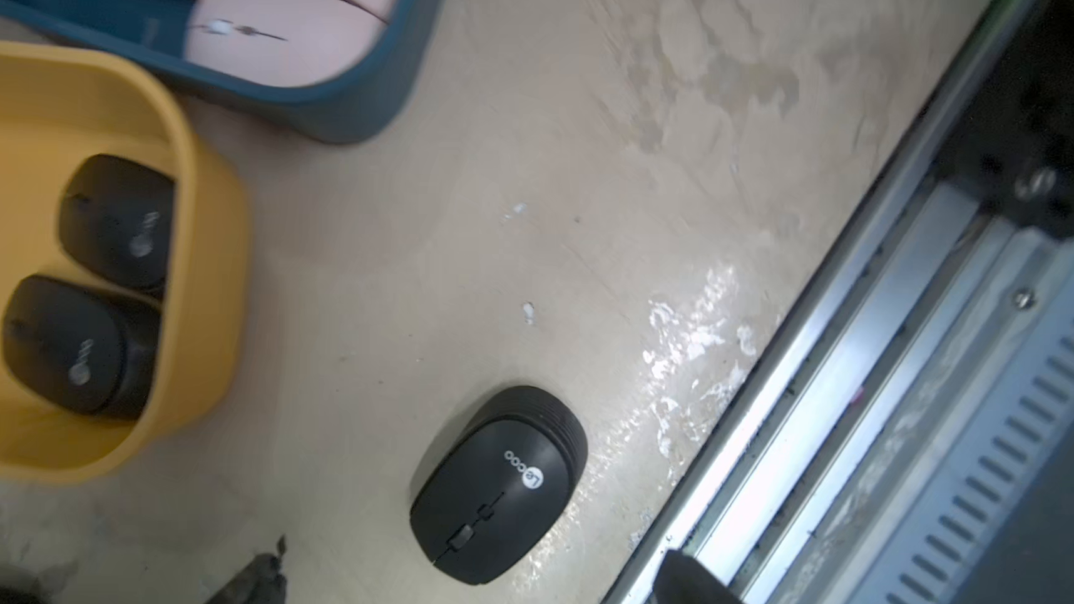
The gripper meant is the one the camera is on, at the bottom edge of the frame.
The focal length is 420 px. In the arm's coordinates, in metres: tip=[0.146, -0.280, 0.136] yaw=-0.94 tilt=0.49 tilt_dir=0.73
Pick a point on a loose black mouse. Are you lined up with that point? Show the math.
Loose black mouse: at (500, 489)
Going straight down, the gripper lands at: (494, 460)
Gap right in the picture ≈ 0.002 m
Gap up in the picture ≈ -0.013 m
Picture right, in the arm's axes = (cos(yaw), sin(yaw)) = (cos(-0.94), sin(-0.94)) = (0.590, -0.808)
Picture up, in the arm's axes = (-sin(yaw), cos(yaw)) = (0.808, 0.590)
Move = gap right × picture right + gap up × picture up = 0.002 × (0.590, -0.808) + (-0.013) × (0.808, 0.590) = (-0.009, -0.009) m
Goal = tip + move = (0.146, -0.280) + (-0.009, -0.009) = (0.137, -0.289) m
Distance to move = √((-0.009)² + (-0.009)²) = 0.013 m
Lined up (within 0.02 m)? 0.013 < 0.02, so yes
